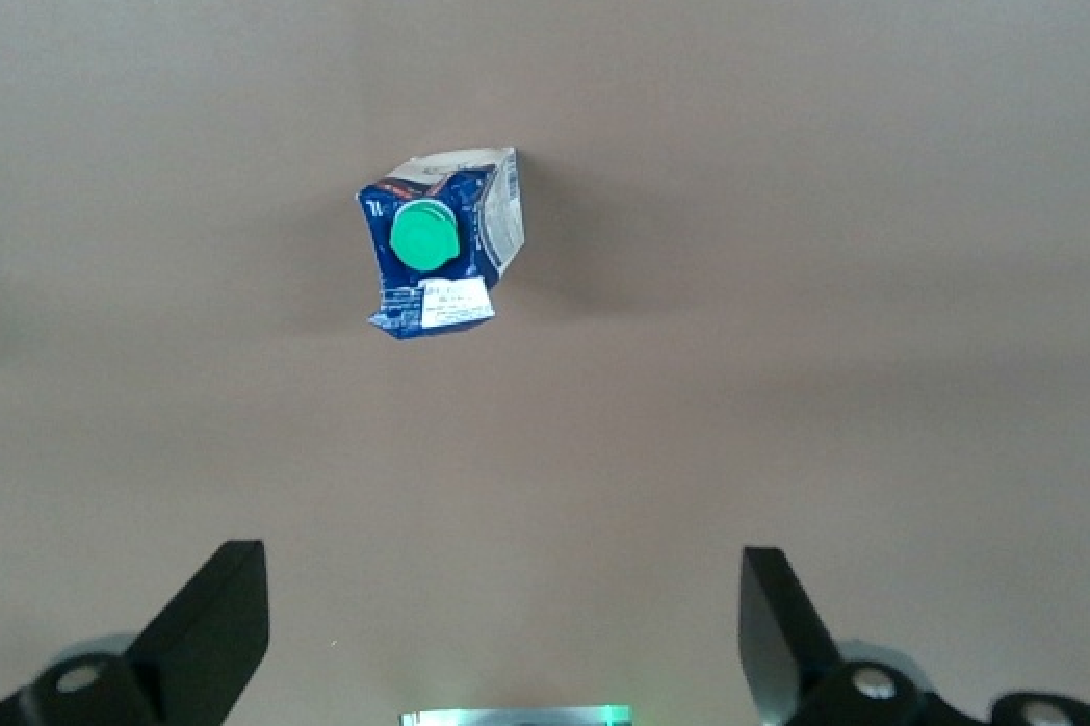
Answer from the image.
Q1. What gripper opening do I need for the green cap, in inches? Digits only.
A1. 1.3

